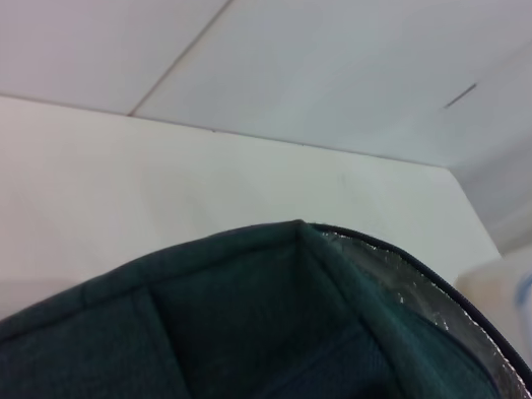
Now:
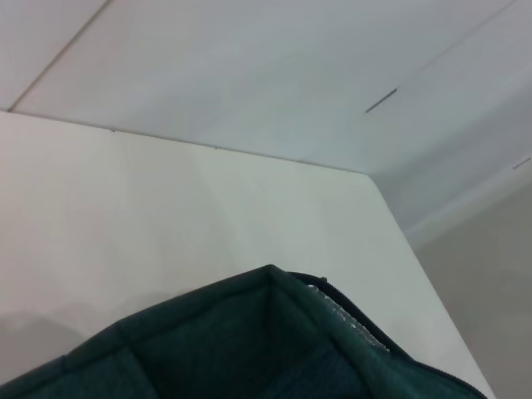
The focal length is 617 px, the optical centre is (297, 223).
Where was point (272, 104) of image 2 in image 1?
[354, 102]
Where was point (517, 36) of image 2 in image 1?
out of view
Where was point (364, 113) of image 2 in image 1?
[443, 108]
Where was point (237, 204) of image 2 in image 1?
[321, 196]
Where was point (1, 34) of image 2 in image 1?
[126, 50]
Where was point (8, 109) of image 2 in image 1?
[128, 113]
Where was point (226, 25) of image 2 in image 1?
[313, 33]
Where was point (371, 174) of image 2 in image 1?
[451, 168]
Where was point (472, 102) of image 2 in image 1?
out of view
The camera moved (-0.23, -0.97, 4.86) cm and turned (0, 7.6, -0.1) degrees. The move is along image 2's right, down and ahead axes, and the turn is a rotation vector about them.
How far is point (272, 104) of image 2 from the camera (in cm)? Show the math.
In image 1: (354, 102)
Lens distortion: small
With the camera's turn undone = (354, 102) rotated by (0, -7.6, 0.1) degrees = (272, 102)
Parallax in y = 102 - 104 = -2 px, too small to triangulate
Depth by eye ≈ 58.2 cm
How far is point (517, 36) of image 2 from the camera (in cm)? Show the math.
In image 1: out of view, so can't triangulate
Depth by eye ≈ 68.7 cm
